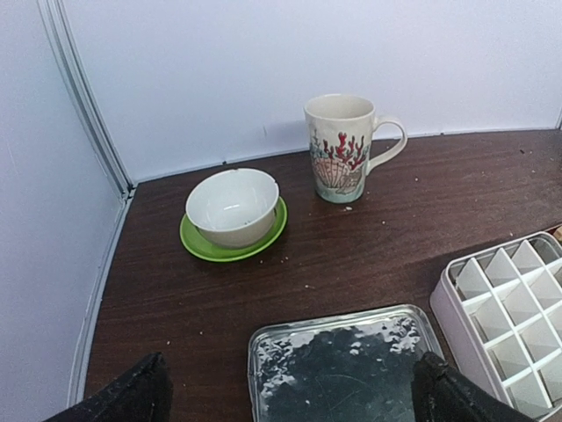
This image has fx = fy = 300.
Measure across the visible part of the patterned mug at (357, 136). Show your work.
Real size ≈ 12.9 cm
Endpoints: (351, 95), (364, 184)
Size in pixels = √((364 - 351)² + (184 - 95)²) = 90 px
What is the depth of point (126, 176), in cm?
55.1
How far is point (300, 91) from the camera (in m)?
0.505
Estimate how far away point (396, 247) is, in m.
0.360
